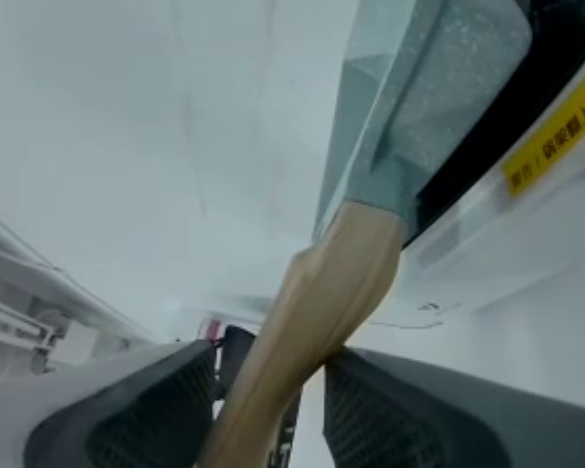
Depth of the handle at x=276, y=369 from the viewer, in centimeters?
About 10 cm
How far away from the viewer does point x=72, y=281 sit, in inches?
About 81 in
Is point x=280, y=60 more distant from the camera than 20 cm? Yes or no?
Yes
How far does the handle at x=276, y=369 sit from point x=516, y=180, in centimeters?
About 10 cm
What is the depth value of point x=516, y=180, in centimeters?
About 10 cm
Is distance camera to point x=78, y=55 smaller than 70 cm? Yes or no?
Yes
